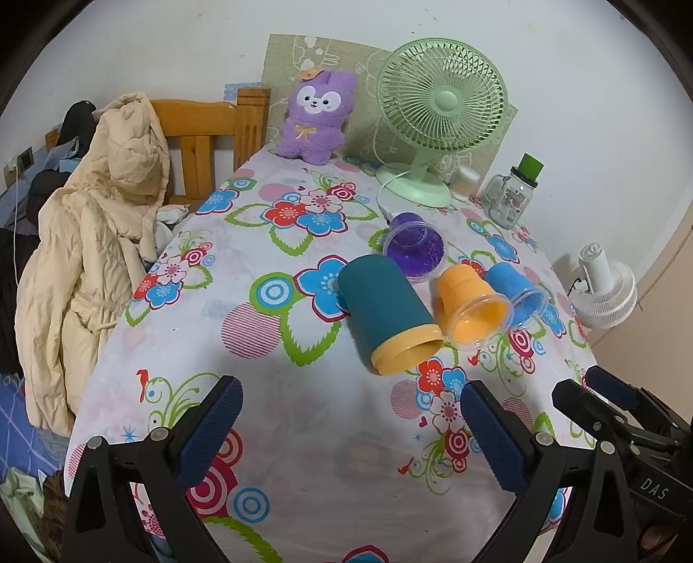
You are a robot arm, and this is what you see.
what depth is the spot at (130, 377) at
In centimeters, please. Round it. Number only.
17
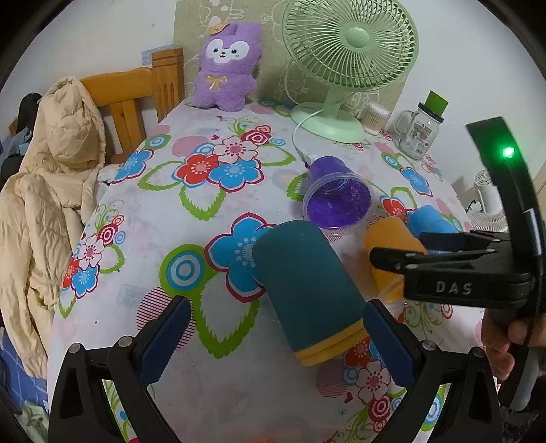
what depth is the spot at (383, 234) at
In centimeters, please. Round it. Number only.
19
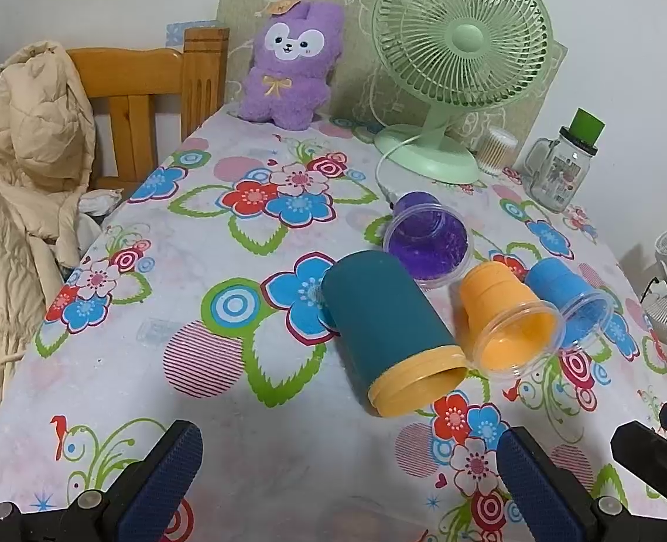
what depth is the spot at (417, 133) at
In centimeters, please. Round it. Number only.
54
